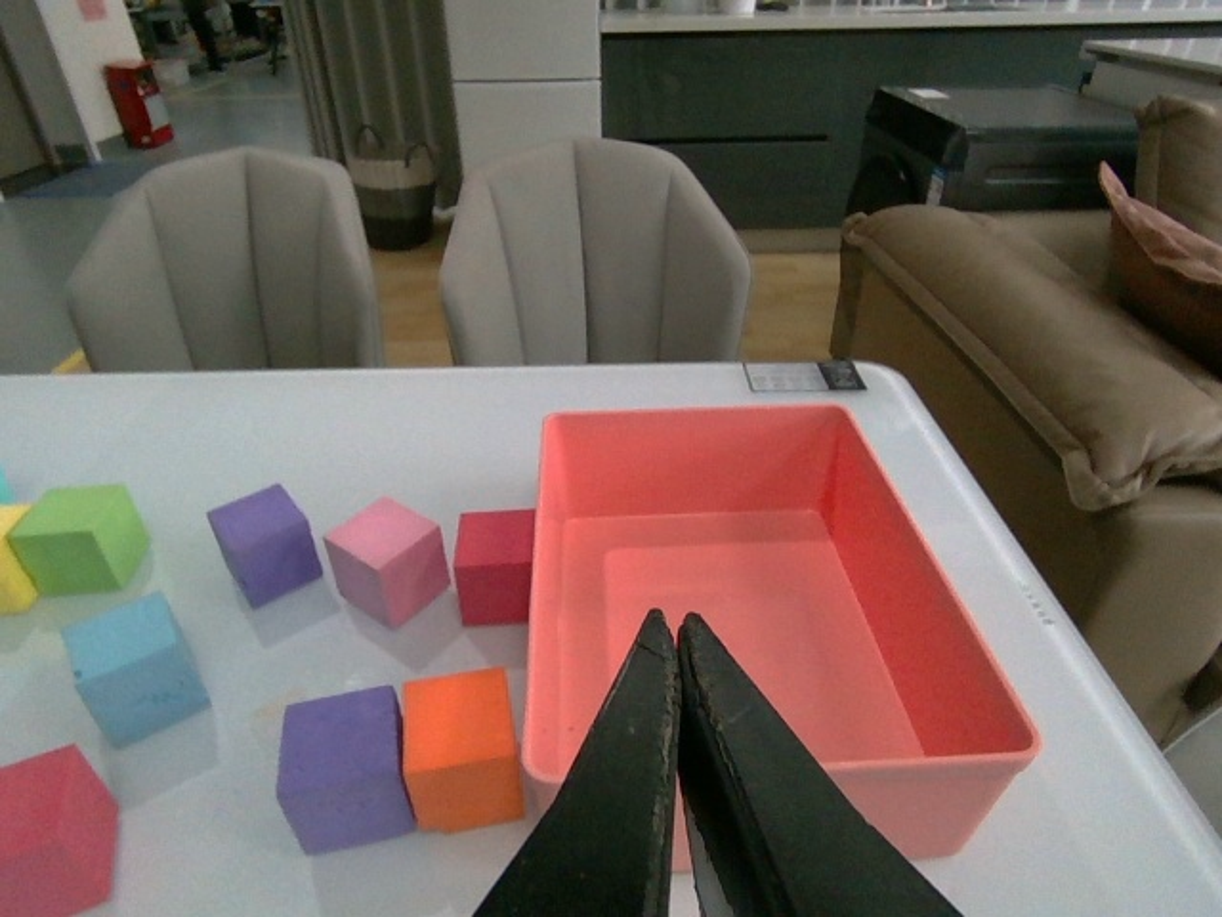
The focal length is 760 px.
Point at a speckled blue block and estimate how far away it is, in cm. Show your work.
Position in the image: (134, 667)
Opposite edges: (108, 611), (159, 729)
Apparent size = √((159 − 108)² + (729 − 611)²) = 129 px
Real size ≈ 8.0 cm
Depth = focal length × real size / apparent size = 760 × 8.0 / 129 = 47.1 cm
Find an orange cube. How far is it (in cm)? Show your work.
Position in the image: (461, 744)
Opposite edges: (447, 674), (470, 827)
Apparent size = √((470 − 447)² + (827 − 674)²) = 155 px
Real size ≈ 8.4 cm
Depth = focal length × real size / apparent size = 760 × 8.4 / 155 = 41.2 cm
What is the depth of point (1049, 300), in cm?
113.4
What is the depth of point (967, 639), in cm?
40.6
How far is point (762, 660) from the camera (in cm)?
51.6
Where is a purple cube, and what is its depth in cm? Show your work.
Position in the image: (340, 791)
Opposite edges: (328, 698), (355, 845)
Apparent size = √((355 − 328)² + (845 − 698)²) = 149 px
Real size ≈ 8.0 cm
Depth = focal length × real size / apparent size = 760 × 8.0 / 149 = 40.8 cm
